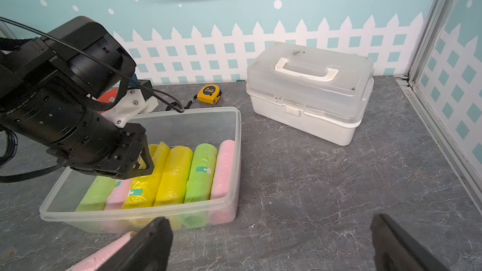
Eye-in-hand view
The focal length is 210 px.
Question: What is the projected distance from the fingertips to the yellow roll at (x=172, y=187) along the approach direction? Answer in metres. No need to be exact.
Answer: 0.22m

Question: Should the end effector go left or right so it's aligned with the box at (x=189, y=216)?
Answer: left

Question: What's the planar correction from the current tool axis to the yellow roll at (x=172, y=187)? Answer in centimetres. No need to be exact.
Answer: left 17cm, down 19cm

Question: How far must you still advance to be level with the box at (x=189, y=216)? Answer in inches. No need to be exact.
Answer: 7in

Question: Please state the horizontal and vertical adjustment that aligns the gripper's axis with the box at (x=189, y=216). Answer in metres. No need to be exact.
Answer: left 0.13m, down 0.20m

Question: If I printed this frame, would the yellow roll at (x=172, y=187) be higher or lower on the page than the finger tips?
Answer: higher

